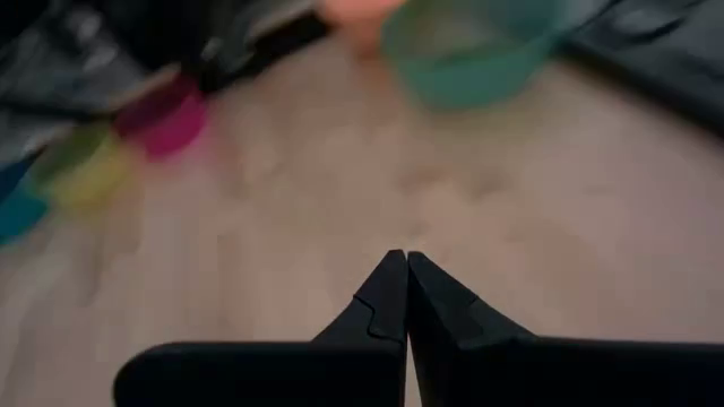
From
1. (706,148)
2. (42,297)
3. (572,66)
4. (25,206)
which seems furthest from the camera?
(25,206)

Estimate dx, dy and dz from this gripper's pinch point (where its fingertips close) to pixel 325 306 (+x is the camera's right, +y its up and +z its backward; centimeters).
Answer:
(-3.9, -5.8, -16.6)

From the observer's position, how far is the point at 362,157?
0.362 metres

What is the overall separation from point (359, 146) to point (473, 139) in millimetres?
112

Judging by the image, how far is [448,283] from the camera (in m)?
0.082

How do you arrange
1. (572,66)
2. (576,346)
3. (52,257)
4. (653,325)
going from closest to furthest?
(576,346) → (653,325) → (572,66) → (52,257)

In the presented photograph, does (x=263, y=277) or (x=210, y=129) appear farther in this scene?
(x=210, y=129)

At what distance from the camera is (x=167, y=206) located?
411 mm

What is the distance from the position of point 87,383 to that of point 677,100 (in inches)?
20.46

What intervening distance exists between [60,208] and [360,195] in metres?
0.425

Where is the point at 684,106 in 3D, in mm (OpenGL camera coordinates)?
(244, 74, -275)

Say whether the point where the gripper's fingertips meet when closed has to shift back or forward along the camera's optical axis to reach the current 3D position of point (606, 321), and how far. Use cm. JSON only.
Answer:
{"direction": "forward", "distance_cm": 10.4}

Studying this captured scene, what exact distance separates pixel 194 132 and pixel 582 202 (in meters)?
0.449

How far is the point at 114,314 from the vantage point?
33.5 cm

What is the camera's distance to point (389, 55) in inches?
13.64

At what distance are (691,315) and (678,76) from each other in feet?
0.625

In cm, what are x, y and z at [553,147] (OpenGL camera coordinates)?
(15.7, 4.7, -29.9)

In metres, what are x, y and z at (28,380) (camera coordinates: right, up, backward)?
(-0.292, -0.154, -0.319)

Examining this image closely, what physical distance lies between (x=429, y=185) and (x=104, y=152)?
0.421 meters

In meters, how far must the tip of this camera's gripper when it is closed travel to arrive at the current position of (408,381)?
0.149

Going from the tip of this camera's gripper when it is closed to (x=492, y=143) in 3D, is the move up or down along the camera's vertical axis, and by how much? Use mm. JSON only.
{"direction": "up", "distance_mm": 73}

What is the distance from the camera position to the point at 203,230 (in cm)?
36.9

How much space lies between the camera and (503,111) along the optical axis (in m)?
0.342

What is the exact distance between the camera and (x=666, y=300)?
0.211 metres

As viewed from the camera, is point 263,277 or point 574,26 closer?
point 263,277

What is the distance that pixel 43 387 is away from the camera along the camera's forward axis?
1.017ft
